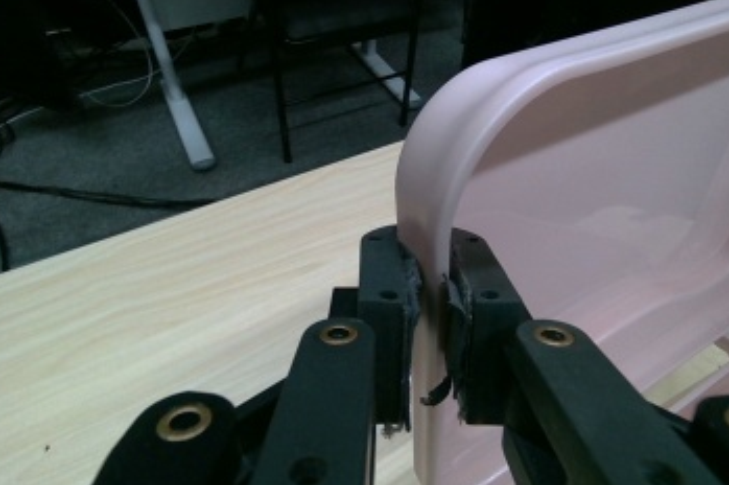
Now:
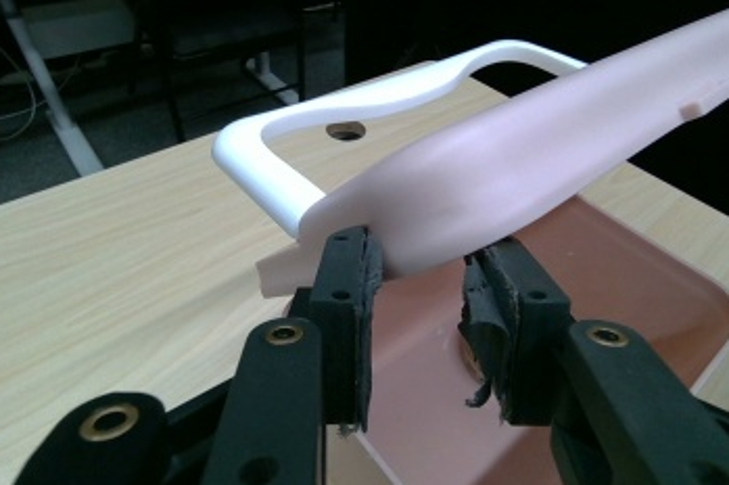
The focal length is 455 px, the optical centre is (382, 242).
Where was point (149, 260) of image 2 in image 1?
[262, 327]
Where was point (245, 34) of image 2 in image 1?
[360, 19]
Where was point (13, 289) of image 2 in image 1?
[124, 346]
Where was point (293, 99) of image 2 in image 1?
[399, 87]
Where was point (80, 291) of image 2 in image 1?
[189, 359]
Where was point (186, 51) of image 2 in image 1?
[299, 35]
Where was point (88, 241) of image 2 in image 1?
[200, 293]
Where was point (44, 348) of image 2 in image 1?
hidden
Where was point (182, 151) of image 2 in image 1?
[301, 185]
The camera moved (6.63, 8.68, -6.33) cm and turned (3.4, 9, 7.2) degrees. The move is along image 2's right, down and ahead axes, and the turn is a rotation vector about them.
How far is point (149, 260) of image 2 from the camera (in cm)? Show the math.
Same point in image 1: (262, 327)
Lens distortion: small
With the camera's turn undone = (262, 327) rotated by (-3.4, -9, -7.2) degrees = (194, 381)
Shift in y = 381 − 260 = 121 px
Pixels from centre = 381 − 242 = 139 px
Depth = (focal length × move down − pixels from centre × move ahead) / shift = (455 × 8.68 − 139 × (-6.33)) / 121 = (3949.4 − (-879.87)) / 121 = 4829.27 / 121 = 39.9 cm
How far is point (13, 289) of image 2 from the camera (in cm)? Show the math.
Same point in image 1: (124, 346)
Lens distortion: small
With the camera's turn undone = (124, 346) rotated by (-3.4, -9, -7.2) degrees = (33, 429)
Shift in y = 429 − 289 = 140 px
Pixels from centre = 429 − 242 = 187 px
Depth = (focal length × move down − pixels from centre × move ahead) / shift = (455 × 8.68 − 187 × (-6.33)) / 140 = (3949.4 − (-1183.71)) / 140 = 5133.11 / 140 = 36.7 cm
